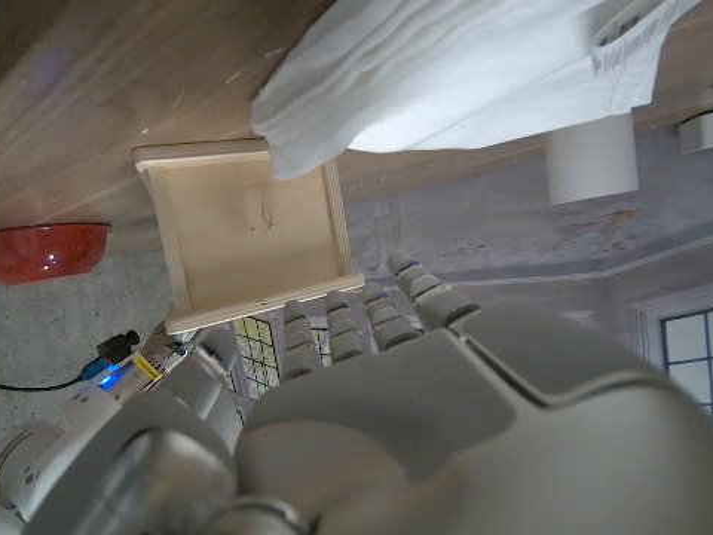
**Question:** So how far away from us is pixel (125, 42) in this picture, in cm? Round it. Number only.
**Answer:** 10

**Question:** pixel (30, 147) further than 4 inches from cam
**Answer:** Yep

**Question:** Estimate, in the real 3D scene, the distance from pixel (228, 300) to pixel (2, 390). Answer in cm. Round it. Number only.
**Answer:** 89

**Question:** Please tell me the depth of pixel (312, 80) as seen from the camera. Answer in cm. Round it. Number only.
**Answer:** 14

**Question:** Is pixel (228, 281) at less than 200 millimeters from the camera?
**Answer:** Nope

